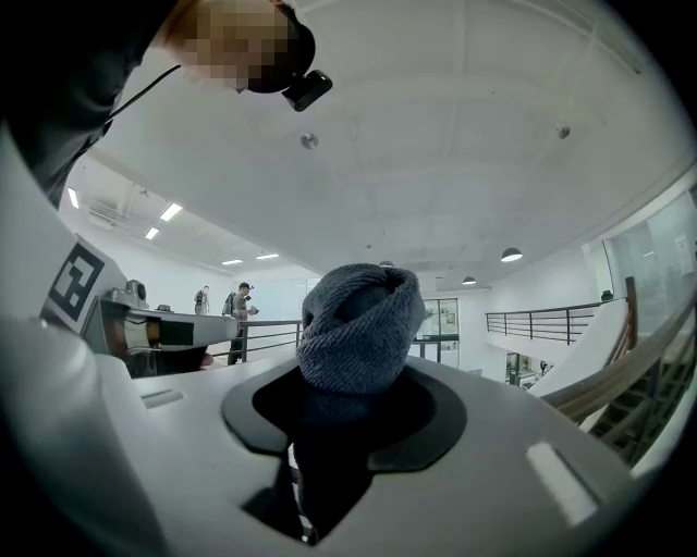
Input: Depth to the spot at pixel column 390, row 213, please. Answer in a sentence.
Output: The range from the camera to the spot at pixel column 390, row 213 is 352.3 cm.
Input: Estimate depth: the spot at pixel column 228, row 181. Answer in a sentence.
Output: The camera sees the spot at pixel column 228, row 181 at a depth of 150.2 cm.
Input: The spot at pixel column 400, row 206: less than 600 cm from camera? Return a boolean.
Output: true
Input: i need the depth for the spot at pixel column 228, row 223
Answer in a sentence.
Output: Along the camera's viewing axis, the spot at pixel column 228, row 223 is 158.8 cm out.
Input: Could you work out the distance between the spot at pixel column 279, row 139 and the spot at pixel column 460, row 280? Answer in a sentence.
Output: As the crow flies, the spot at pixel column 279, row 139 to the spot at pixel column 460, row 280 is 721.0 cm.
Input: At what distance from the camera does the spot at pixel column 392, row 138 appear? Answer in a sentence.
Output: In this image, the depth of the spot at pixel column 392, row 138 is roughly 184.5 cm.
